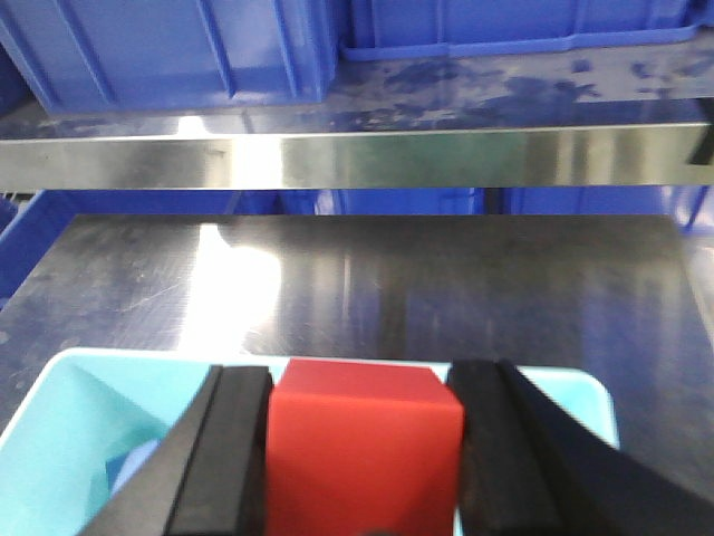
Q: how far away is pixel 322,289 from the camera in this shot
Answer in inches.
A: Approximately 19.2 in.
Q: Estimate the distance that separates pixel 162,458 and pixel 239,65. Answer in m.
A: Approximately 0.494 m.
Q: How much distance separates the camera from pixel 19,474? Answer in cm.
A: Approximately 30.5 cm.
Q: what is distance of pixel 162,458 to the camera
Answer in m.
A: Approximately 0.082 m.
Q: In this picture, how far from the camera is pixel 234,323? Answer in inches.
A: Approximately 18.7 in.
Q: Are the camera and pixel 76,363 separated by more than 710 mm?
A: No.
